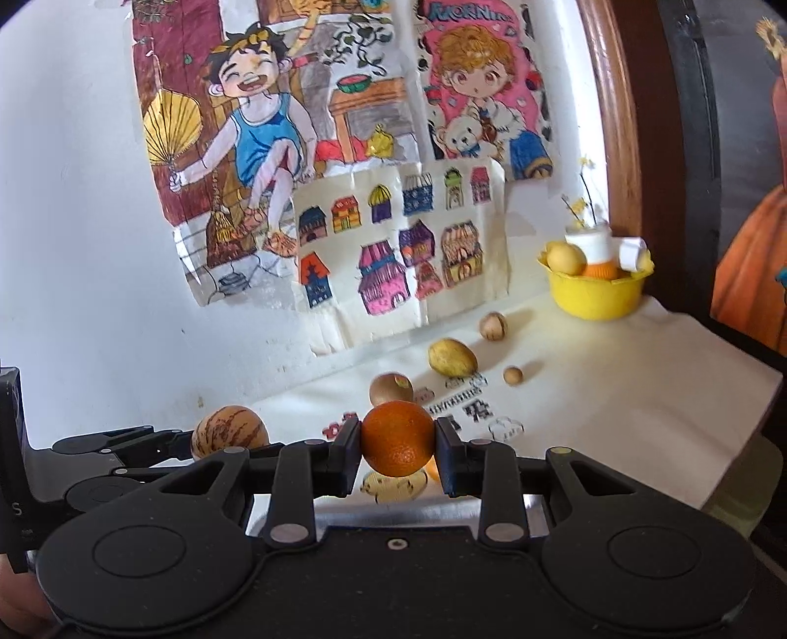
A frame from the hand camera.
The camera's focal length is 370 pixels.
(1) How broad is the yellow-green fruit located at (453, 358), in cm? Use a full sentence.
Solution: The yellow-green fruit located at (453, 358) has a width of 6.9 cm.
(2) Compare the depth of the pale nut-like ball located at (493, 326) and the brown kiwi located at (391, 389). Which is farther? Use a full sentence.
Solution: Checking the pale nut-like ball located at (493, 326) against the brown kiwi located at (391, 389), the farther from the camera turns out to be the pale nut-like ball.
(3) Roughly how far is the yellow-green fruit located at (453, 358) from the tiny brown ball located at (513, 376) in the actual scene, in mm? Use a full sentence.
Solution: As the crow flies, the yellow-green fruit located at (453, 358) to the tiny brown ball located at (513, 376) is 86 mm.
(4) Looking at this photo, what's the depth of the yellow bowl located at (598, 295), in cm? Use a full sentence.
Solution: In camera coordinates, the yellow bowl located at (598, 295) has a depth of 52.1 cm.
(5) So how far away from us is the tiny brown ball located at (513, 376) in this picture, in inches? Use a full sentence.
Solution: The camera is separated from the tiny brown ball located at (513, 376) by 18.8 in.
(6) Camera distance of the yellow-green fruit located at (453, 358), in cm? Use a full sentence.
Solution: The estimated depth of the yellow-green fruit located at (453, 358) from the camera is 50.2 cm.
